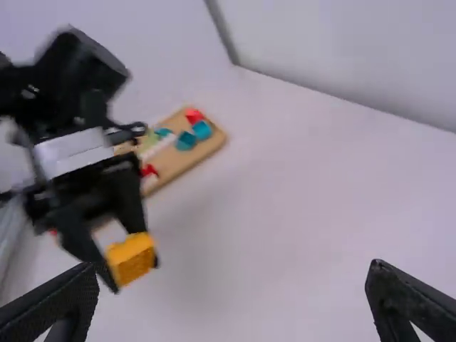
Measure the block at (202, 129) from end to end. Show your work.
Actual size ≈ 3.7 cm
Opposite edges: (194, 134), (210, 126)
Size in the image = √((210 - 194)² + (134 - 126)²) = 18 px
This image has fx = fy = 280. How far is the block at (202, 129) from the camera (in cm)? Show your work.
Distance from the camera = focal length × actual size / size in the image = 280 × 3.7 / 18 = 57.6 cm
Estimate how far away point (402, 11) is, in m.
0.331
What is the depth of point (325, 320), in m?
0.245
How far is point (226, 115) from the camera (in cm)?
63.0
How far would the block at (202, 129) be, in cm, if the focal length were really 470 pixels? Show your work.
Distance from the camera = focal length × actual size / size in the image = 470 × 3.7 / 18 = 96.6 cm
